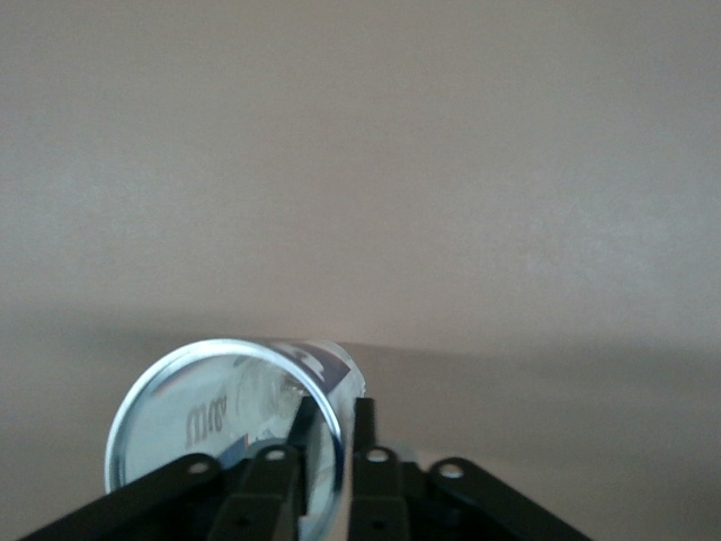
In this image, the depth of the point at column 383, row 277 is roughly 344 mm.
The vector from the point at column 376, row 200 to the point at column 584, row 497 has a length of 284 mm.
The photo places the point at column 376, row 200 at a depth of 345 mm.
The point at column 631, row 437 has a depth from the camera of 339 mm.
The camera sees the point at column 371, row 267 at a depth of 344 mm.
